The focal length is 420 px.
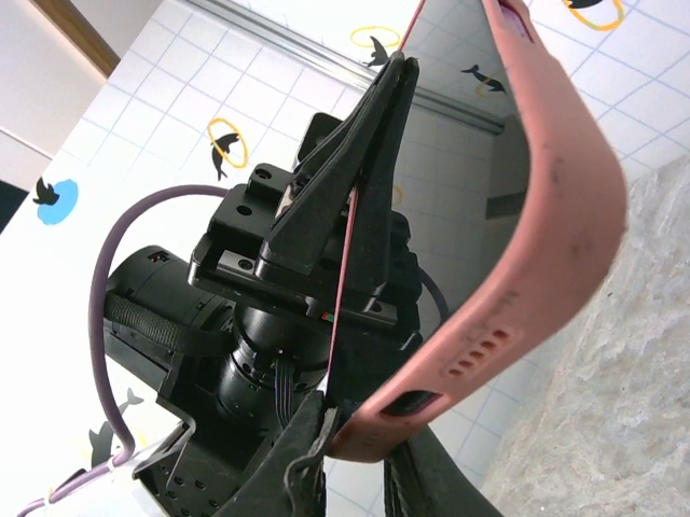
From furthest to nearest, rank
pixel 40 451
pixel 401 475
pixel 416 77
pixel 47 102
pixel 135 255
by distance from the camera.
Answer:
pixel 47 102 > pixel 40 451 > pixel 135 255 > pixel 416 77 > pixel 401 475

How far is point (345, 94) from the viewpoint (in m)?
0.815

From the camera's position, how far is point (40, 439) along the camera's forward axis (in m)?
0.720

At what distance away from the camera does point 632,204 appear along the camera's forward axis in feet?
2.110

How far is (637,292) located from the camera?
51.1 cm

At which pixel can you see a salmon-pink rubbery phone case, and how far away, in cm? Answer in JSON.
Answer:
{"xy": [550, 215], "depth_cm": 3.9}

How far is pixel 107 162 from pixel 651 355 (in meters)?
0.897

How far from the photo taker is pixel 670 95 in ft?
1.705

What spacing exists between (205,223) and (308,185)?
2.220ft

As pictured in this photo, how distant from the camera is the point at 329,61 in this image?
79.8 centimetres

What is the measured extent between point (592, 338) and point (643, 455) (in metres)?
0.202

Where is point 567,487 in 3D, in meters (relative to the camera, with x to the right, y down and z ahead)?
(0.234, 0.245, 0.447)

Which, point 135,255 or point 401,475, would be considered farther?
point 135,255

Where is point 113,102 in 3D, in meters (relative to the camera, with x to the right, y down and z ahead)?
(-0.456, -0.303, 0.809)

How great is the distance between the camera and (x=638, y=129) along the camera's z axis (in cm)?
59.5

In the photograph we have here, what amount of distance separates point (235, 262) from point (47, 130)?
7.937 feet

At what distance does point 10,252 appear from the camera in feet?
2.516

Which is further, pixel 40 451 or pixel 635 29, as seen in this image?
pixel 40 451
